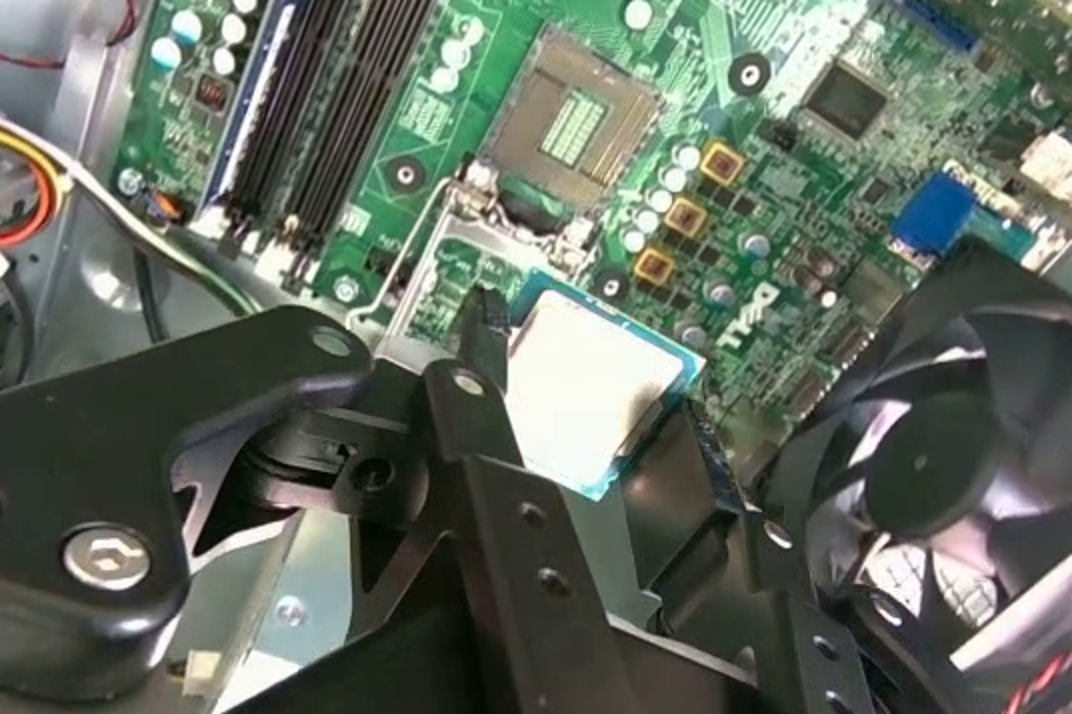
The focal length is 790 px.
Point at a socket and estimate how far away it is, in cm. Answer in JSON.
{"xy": [575, 133], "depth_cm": 23.5}
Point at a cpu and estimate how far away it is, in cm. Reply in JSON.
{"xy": [599, 397], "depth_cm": 15.1}
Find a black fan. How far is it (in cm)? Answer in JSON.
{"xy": [925, 461], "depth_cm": 18.3}
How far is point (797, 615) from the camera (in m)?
0.097
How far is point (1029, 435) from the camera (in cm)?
16.9
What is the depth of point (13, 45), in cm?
23.5
